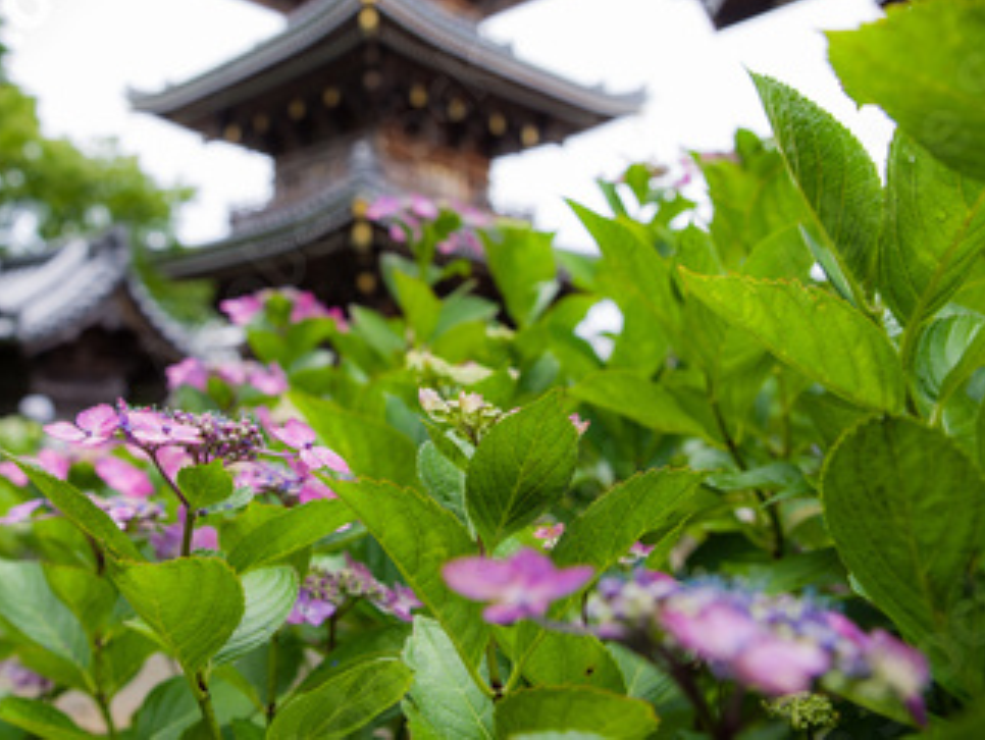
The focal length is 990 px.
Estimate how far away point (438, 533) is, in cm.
42.2
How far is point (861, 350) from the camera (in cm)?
44.3
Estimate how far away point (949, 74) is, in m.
0.338
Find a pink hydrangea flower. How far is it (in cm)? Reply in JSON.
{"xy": [515, 585], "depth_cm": 31.6}
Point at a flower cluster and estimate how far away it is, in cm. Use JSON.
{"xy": [760, 637], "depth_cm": 28.8}
